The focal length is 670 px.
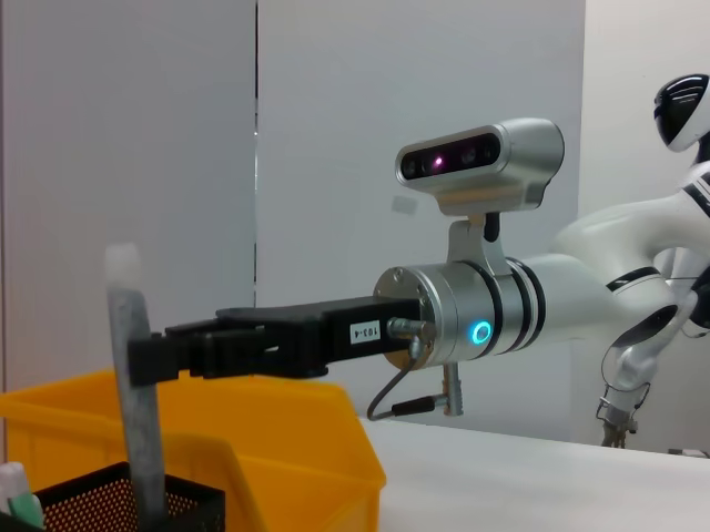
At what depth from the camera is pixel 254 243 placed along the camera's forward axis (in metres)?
0.898

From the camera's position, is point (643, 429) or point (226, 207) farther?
point (643, 429)

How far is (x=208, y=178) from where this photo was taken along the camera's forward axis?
0.782m

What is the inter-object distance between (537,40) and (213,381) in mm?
550

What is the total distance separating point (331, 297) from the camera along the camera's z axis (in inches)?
34.47

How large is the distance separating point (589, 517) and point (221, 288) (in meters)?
0.473

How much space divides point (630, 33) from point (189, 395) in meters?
2.431

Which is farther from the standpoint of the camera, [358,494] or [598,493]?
[598,493]

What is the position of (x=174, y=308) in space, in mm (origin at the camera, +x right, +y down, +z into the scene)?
(-186, 42, 727)

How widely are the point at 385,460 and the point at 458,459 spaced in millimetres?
75

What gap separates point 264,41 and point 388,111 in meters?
0.189

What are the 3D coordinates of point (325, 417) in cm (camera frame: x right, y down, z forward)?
(-1.6, 10.5, 47.6)

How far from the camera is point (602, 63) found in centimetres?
248.5

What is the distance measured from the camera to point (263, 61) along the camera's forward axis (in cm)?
87.8

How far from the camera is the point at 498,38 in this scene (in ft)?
2.628

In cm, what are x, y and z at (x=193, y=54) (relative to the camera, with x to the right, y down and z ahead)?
(-16.9, -23.5, 74.6)

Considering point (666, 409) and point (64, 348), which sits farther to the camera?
point (666, 409)

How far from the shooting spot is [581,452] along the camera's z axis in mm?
724

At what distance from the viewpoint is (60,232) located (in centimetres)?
56.7

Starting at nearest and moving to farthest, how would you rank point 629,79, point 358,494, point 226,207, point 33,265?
point 358,494 < point 33,265 < point 226,207 < point 629,79

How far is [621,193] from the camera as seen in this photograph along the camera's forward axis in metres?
2.492

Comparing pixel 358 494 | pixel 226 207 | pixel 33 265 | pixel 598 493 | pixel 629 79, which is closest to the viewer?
pixel 358 494

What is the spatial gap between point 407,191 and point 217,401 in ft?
1.381
